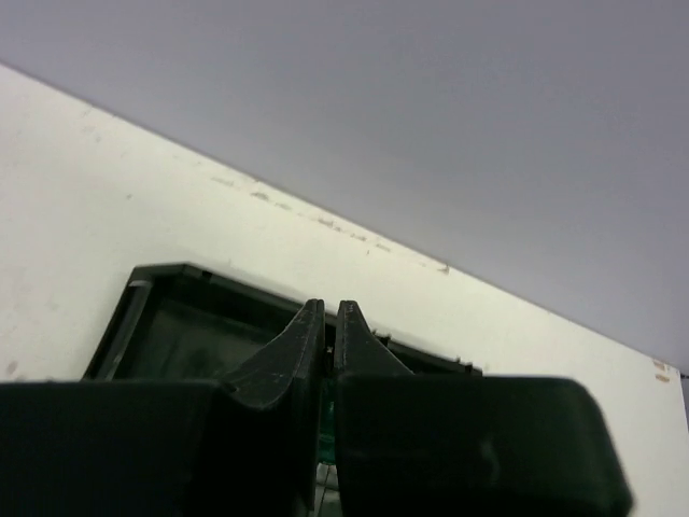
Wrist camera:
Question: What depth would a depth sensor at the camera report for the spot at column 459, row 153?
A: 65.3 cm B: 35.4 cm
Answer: B: 35.4 cm

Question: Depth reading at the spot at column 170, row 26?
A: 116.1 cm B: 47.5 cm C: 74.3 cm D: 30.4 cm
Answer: D: 30.4 cm

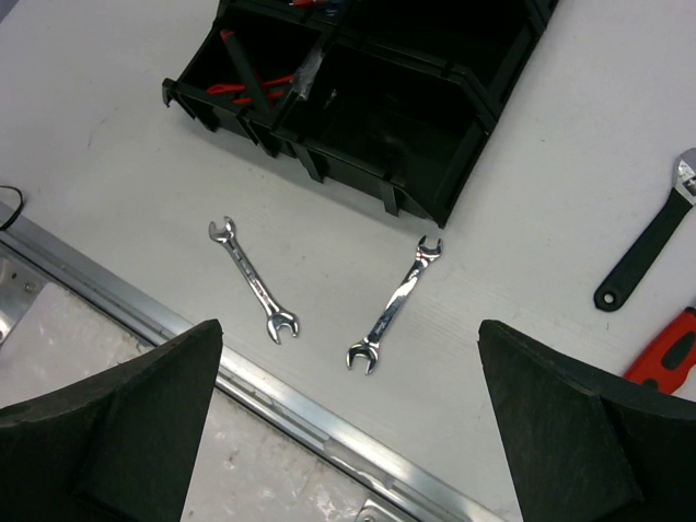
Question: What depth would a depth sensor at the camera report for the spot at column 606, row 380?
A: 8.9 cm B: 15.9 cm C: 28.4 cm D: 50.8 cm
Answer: A: 8.9 cm

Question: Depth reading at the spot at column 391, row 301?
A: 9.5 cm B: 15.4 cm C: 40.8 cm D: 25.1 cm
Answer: C: 40.8 cm

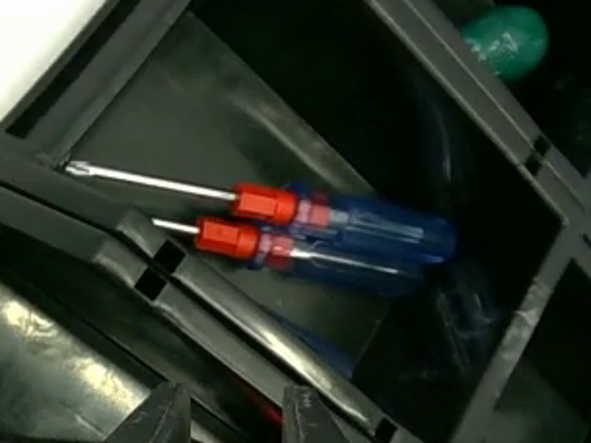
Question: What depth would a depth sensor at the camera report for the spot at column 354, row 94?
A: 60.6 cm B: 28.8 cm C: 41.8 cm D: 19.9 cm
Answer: B: 28.8 cm

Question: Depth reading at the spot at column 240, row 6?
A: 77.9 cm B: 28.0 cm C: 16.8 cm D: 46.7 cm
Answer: B: 28.0 cm

